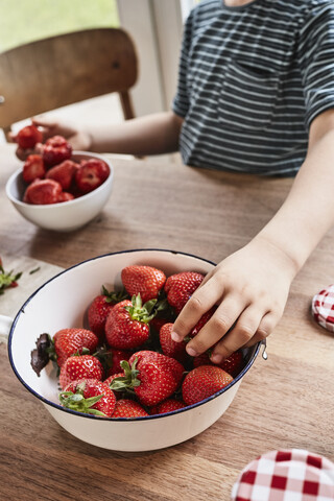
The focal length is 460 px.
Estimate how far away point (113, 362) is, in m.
0.526
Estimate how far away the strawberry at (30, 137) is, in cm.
99.3
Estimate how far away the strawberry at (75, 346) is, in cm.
54.1
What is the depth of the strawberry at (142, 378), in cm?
46.3
